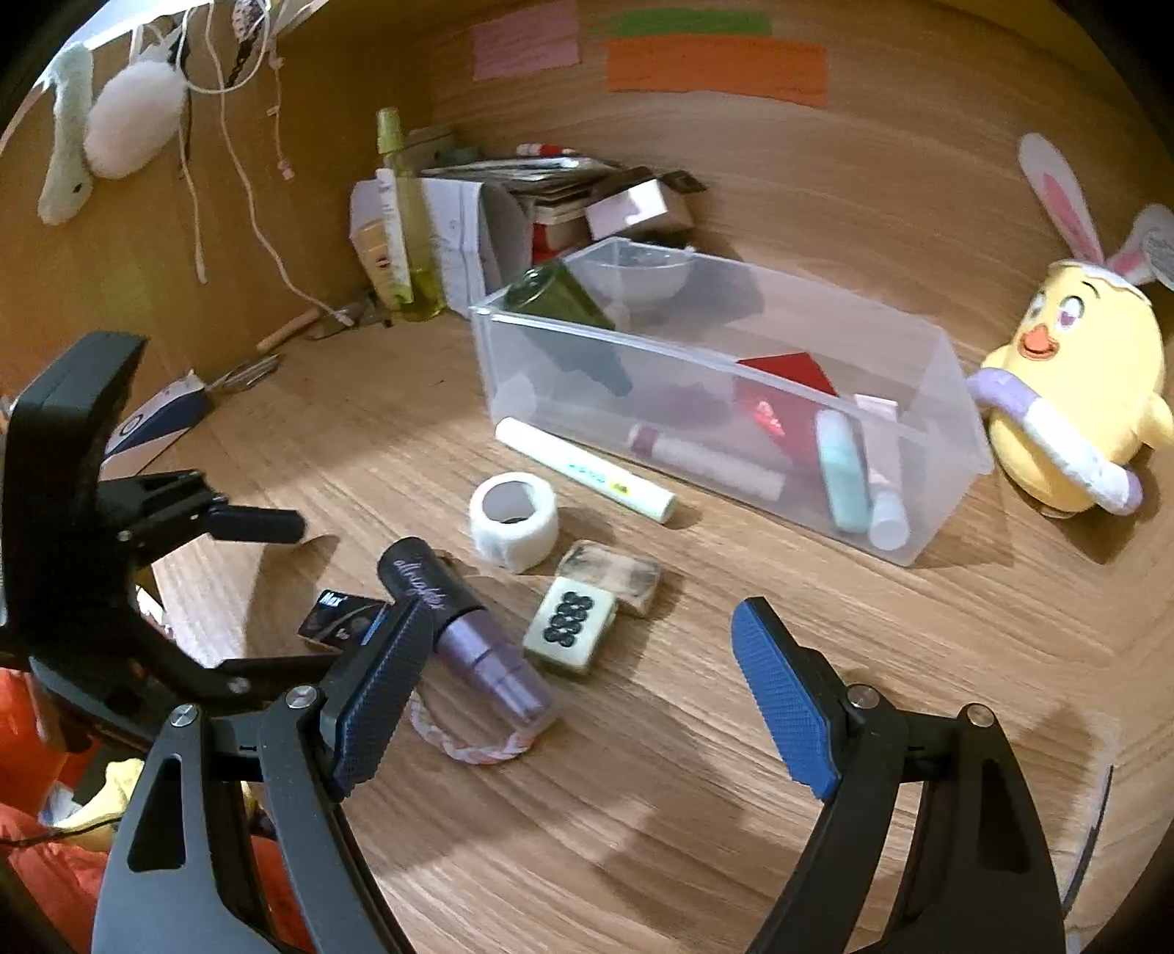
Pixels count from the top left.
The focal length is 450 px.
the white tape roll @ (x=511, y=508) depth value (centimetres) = 20.2
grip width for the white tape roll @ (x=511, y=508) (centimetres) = 3.6
